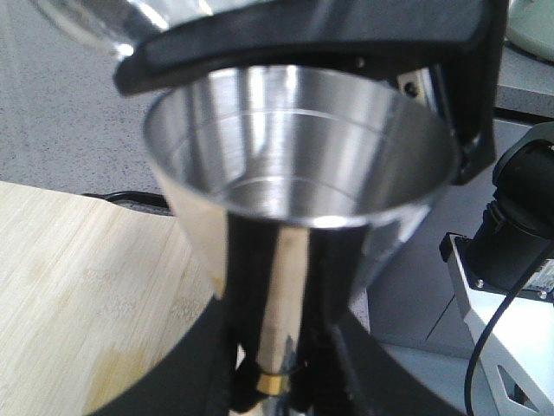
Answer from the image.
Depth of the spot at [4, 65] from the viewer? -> 50.2 centimetres
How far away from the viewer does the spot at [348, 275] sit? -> 6.6 centimetres
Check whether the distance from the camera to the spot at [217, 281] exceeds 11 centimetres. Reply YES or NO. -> NO
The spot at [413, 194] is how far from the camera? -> 9.2 centimetres
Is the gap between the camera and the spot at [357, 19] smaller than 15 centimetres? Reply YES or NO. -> YES
